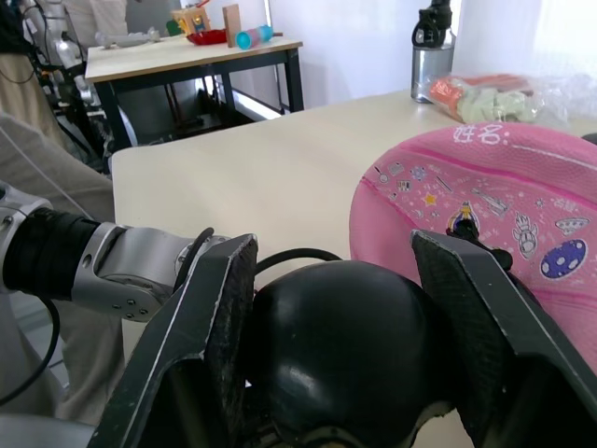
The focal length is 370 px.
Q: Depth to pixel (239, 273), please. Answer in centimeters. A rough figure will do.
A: 8 cm
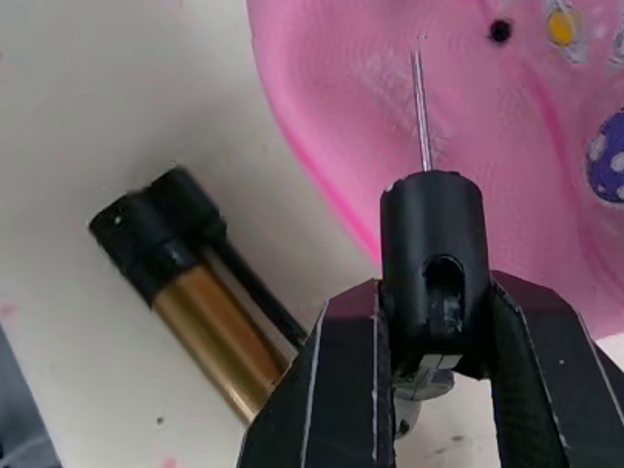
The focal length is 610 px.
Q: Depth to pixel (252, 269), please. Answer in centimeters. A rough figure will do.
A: 26 cm
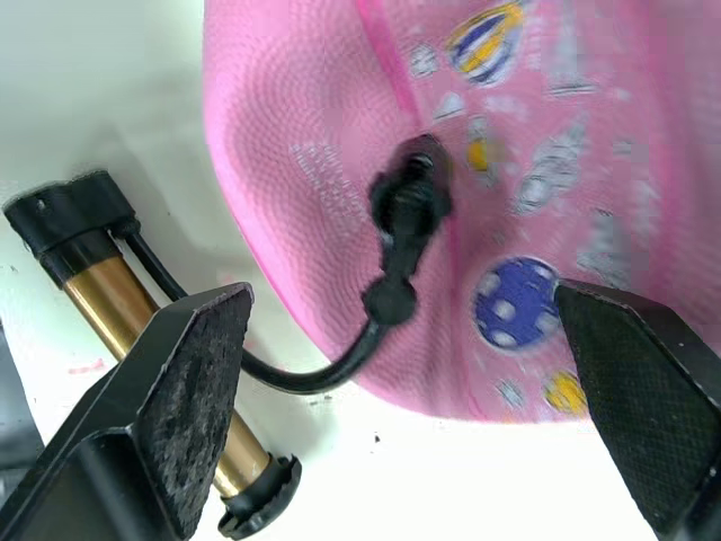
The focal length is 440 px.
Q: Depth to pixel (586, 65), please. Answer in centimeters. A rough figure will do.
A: 9 cm
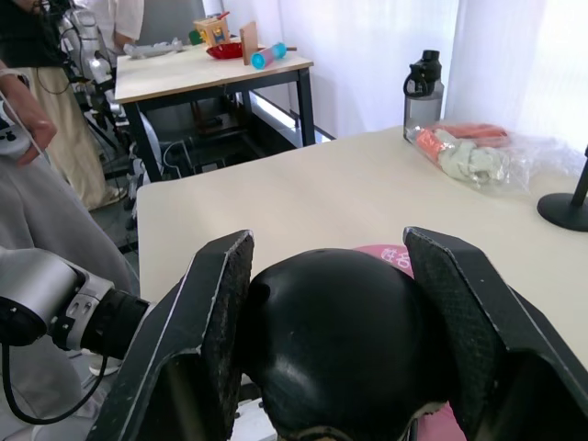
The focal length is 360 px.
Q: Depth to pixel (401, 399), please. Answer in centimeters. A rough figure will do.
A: 6 cm
